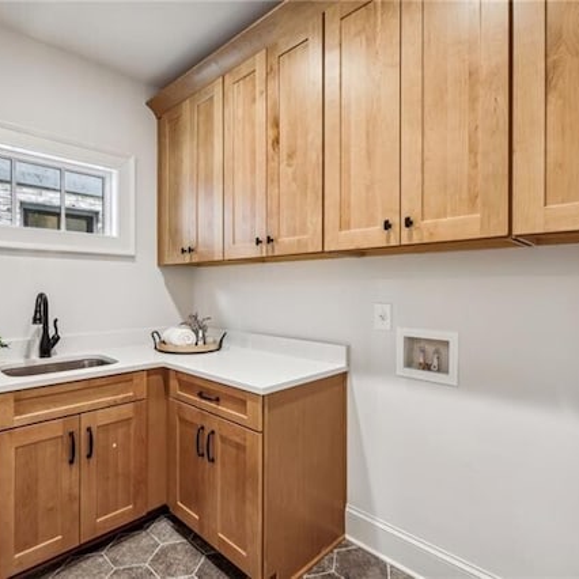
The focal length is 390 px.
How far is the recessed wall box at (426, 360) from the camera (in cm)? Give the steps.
Edges: (396, 357), (457, 357)
True span ≈ 25.9 cm
Span in pixels = 457 − 396 = 61 px
Depth = focal length × true span / span in pixels = 390 × 25.9 / 61 = 165.6 cm
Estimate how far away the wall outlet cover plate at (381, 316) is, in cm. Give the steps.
Edges: (382, 303), (382, 330)
True span ≈ 12.0 cm
Span in pixels = 330 − 303 = 27 px
Depth = focal length × true span / span in pixels = 390 × 12.0 / 27 = 173.3 cm
